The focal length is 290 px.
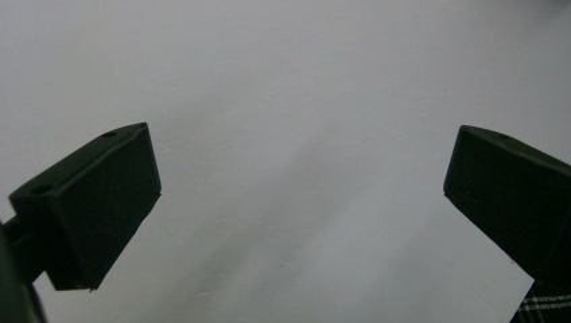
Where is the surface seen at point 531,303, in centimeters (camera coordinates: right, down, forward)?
(13.6, 7.8, 15.9)

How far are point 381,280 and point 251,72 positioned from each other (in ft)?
0.517

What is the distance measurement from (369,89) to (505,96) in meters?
0.111

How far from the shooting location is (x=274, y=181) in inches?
6.80

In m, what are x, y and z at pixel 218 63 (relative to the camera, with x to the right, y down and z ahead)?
(-0.047, -0.070, 0.209)

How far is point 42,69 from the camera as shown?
0.190 meters

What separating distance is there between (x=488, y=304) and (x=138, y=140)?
0.185 metres

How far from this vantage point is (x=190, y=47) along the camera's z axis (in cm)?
21.3

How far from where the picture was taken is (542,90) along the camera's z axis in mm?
232

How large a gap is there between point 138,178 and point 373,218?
13.1 centimetres

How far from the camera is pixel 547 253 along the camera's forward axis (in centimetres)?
6.4

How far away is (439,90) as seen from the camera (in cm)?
22.0

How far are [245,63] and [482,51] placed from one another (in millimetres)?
199

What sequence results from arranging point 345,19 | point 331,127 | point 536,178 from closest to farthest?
point 536,178 → point 331,127 → point 345,19

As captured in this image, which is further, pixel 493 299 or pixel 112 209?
pixel 493 299

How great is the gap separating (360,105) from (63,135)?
189mm

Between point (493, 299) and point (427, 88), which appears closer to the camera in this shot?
point (493, 299)

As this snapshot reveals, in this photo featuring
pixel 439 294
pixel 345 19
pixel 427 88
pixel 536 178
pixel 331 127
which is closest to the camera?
pixel 536 178

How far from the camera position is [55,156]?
16.4cm

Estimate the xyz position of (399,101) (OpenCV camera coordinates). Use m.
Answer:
(0.084, -0.043, 0.211)

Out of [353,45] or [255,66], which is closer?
[255,66]

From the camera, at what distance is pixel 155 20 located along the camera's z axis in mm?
222

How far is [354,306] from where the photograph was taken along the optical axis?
0.478 ft
